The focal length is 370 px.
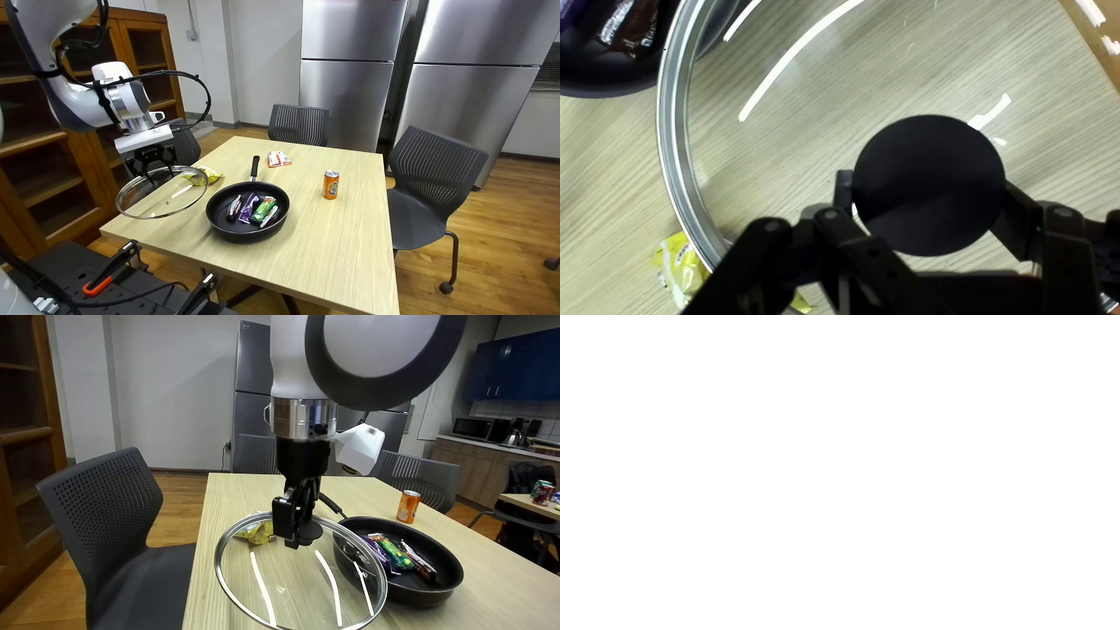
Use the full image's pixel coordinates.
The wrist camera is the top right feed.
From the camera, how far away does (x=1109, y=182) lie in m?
0.294

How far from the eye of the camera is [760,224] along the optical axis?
0.119 m

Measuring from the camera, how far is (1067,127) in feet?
0.937

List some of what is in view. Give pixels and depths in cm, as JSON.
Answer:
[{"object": "yellow snack bag", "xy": [685, 271], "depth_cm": 29.6}]

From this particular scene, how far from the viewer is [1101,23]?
0.258m

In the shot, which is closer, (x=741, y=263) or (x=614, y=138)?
(x=741, y=263)

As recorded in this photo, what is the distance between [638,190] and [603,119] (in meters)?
0.073

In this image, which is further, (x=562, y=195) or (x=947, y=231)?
(x=562, y=195)

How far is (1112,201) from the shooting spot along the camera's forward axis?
0.979 feet

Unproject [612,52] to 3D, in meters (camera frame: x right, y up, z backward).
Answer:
(-0.191, 0.088, -0.315)

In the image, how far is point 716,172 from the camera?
34.5 centimetres

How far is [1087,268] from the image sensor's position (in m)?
0.085

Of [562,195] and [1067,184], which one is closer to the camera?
[1067,184]

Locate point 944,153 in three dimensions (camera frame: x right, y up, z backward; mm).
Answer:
(39, 2, -139)

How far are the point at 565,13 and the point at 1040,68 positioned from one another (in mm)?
367

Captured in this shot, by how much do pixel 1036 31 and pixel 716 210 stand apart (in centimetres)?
31.3

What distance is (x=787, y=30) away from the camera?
0.294m

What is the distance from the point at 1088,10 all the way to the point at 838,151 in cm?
21.3
